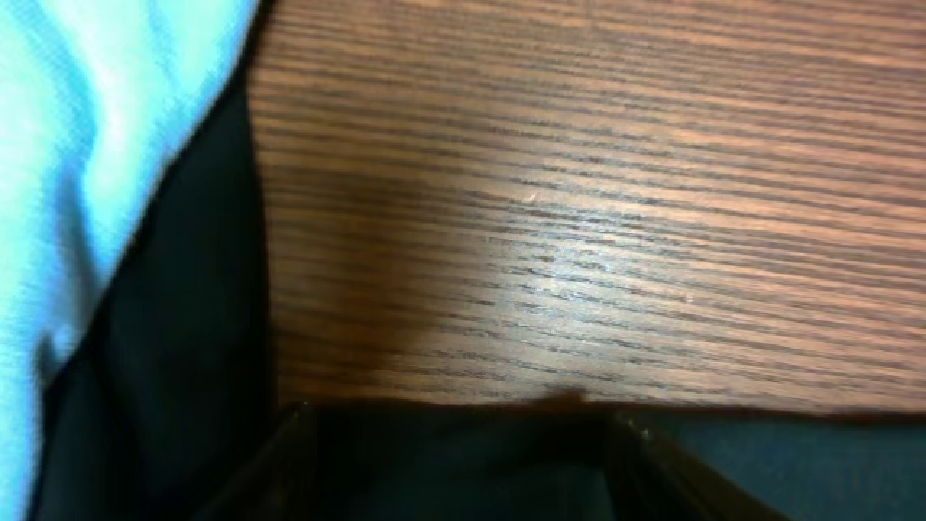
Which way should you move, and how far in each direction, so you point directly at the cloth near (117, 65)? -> 6.3 centimetres left / 6.7 centimetres up
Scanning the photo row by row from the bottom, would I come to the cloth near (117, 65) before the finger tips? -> no
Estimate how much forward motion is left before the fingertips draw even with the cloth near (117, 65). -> 2.2 centimetres
